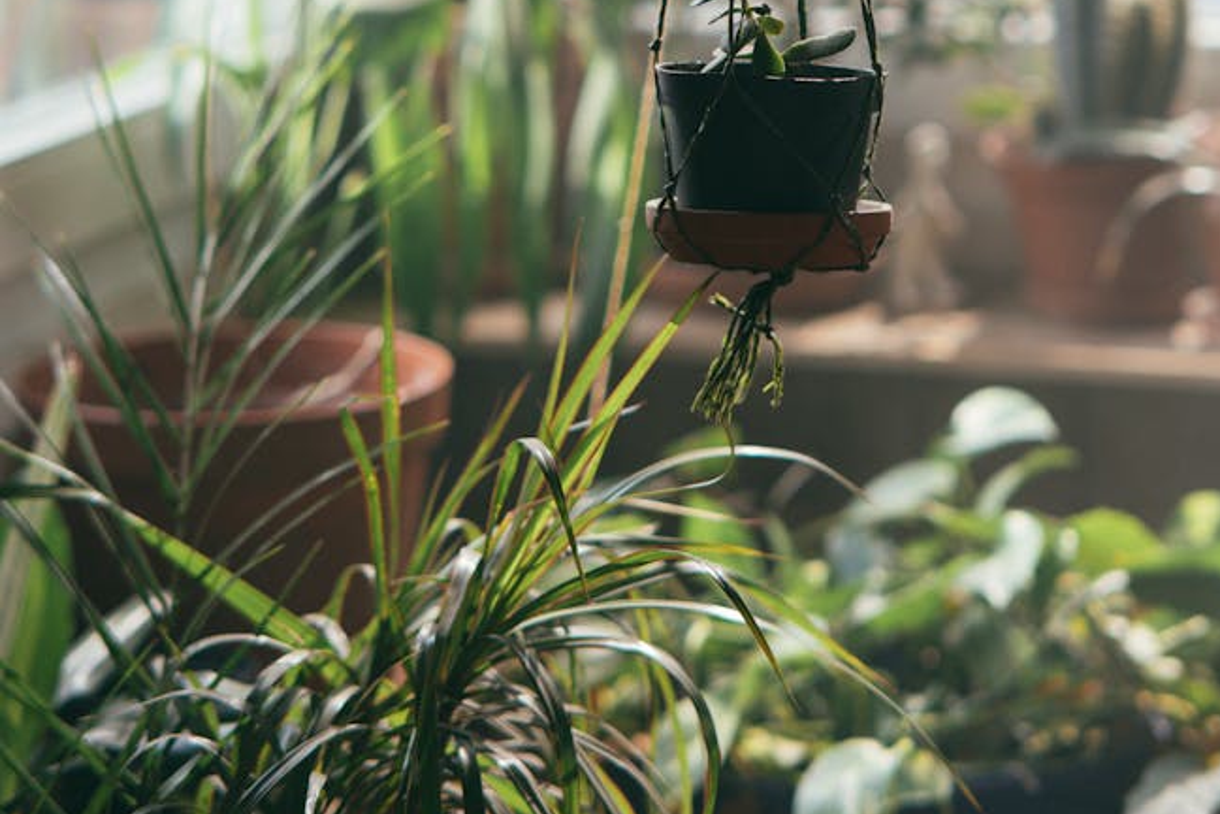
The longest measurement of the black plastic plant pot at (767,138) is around 8.3 cm.
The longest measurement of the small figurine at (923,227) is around 13.6 cm.
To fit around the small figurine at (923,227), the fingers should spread 4.9 cm.
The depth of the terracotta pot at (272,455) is 175.6 cm.
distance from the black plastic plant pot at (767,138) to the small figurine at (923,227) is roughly 101.2 cm
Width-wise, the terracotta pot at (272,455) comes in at 21.4 cm.
